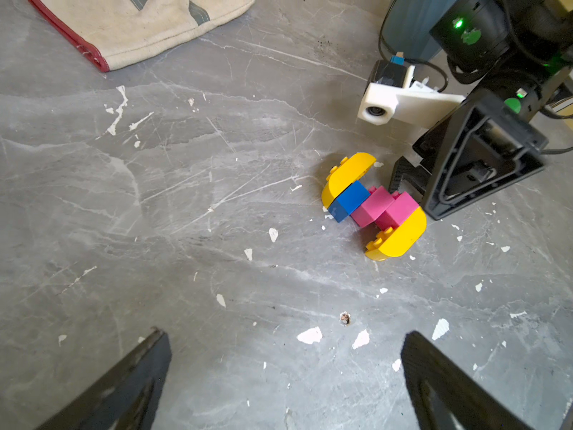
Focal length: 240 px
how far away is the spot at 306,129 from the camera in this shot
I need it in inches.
11.7 in
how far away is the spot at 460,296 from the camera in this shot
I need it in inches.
10.5 in
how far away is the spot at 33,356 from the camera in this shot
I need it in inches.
6.2 in
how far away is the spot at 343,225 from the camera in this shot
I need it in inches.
10.2 in
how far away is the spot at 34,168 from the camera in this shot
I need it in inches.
7.8 in
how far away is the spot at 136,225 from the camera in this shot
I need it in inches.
8.0 in
